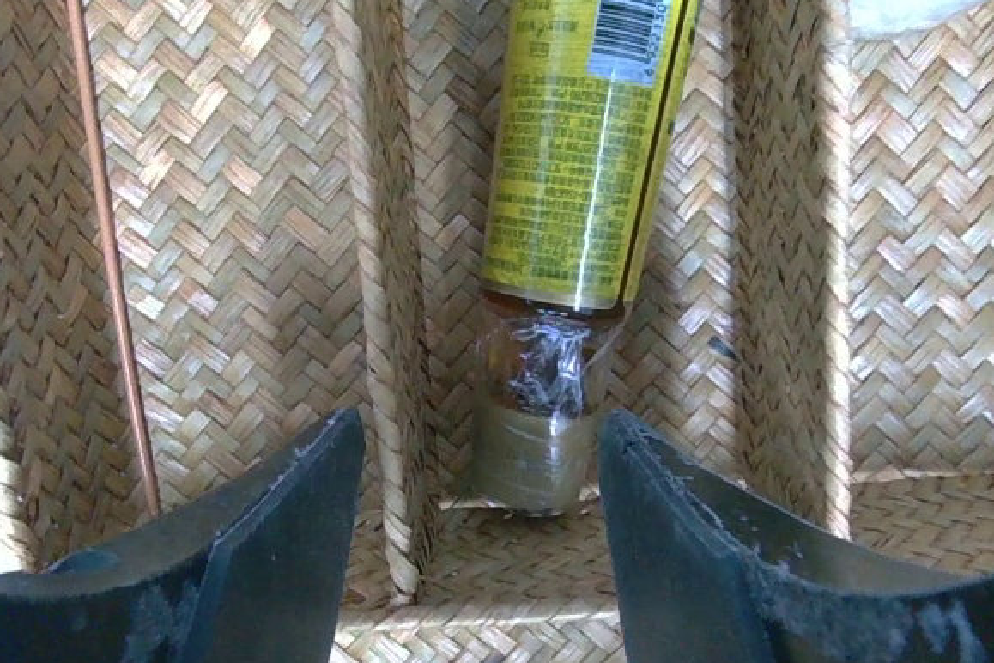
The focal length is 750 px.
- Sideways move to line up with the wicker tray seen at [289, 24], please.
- 0.050 m to the left
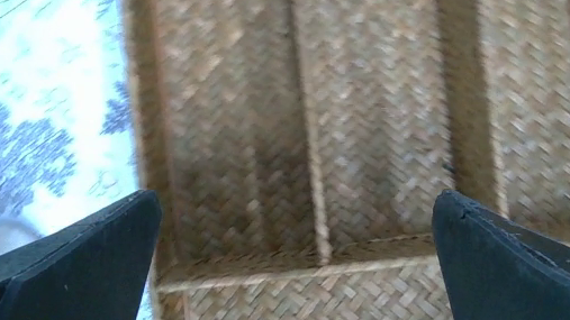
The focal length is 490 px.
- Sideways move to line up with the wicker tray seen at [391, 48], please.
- 0.058 m to the right
